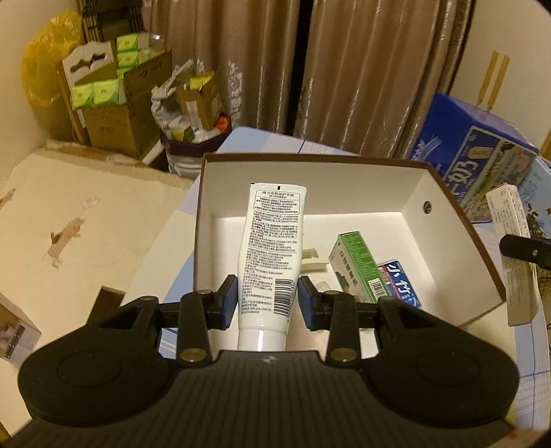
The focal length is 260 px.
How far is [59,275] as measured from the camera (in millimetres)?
543

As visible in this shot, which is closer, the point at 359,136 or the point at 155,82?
the point at 155,82

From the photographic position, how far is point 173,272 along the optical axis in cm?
31.9

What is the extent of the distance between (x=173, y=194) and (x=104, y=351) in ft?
2.63

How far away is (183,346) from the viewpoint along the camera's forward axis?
64 mm

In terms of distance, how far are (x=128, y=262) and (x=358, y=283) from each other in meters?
0.59

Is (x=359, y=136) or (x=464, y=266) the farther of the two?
(x=359, y=136)

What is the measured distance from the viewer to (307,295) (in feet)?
0.39

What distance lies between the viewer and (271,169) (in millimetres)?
324

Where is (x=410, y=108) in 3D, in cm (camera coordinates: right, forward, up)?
(73.9, 111.2, 57.9)

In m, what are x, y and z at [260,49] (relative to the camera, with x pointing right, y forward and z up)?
(-0.047, 1.158, 0.903)

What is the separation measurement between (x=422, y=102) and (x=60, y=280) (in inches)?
65.37

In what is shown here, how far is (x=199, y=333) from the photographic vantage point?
0.07m

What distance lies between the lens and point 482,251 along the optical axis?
0.805 feet

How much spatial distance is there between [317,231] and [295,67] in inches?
47.00

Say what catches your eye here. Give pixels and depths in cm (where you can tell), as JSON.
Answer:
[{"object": "green box", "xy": [358, 265], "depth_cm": 28.5}, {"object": "brown box", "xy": [458, 221], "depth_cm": 29.1}, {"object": "blue packet", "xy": [399, 289], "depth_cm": 29.3}, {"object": "white tube", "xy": [272, 248], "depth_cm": 16.7}, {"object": "yellow bag", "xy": [41, 69]}]

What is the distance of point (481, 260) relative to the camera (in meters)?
0.24

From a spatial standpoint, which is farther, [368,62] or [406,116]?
[406,116]
